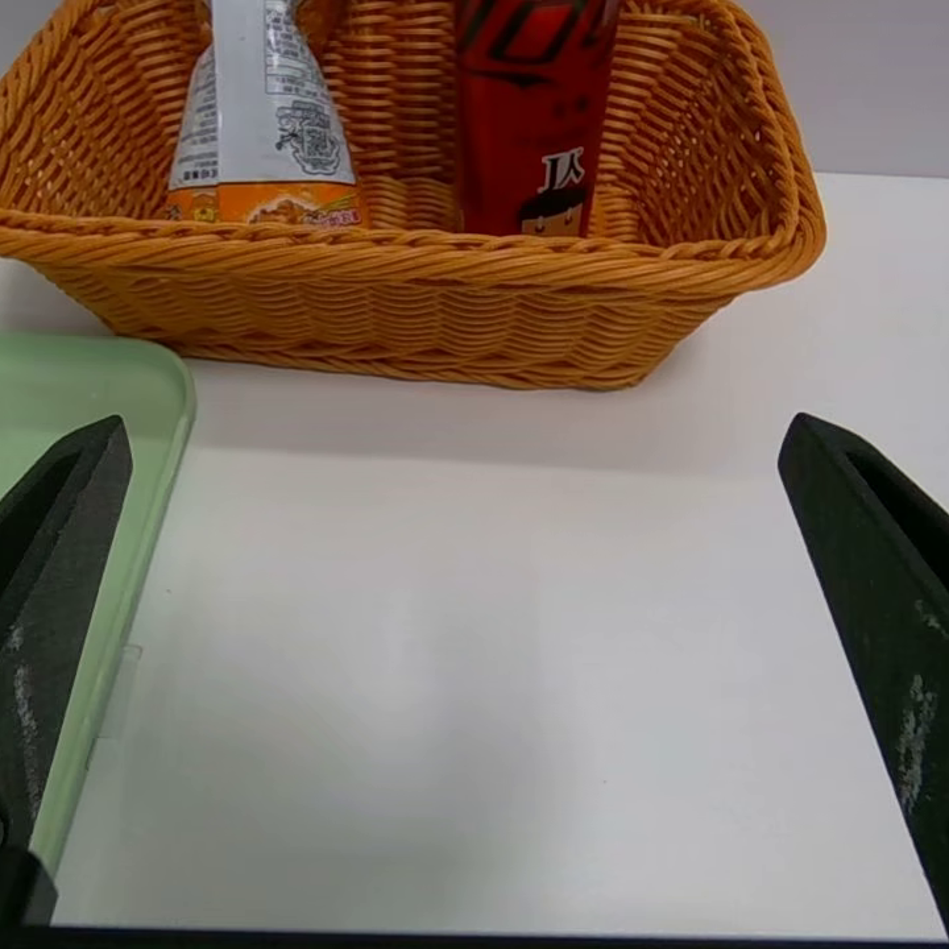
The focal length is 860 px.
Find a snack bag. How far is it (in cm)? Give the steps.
Pixel: (533, 54)
Endpoints: (460, 117), (604, 117)
Apparent size = 604 − 460 = 144 px
True size ≈ 5.1 cm
Depth = focal length × true size ÷ apparent size = 860 × 5.1 ÷ 144 = 30.5 cm
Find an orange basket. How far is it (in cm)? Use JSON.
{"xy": [409, 301], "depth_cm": 28.8}
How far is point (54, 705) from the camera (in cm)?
9.5
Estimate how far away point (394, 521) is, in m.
0.31
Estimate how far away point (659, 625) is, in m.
0.28
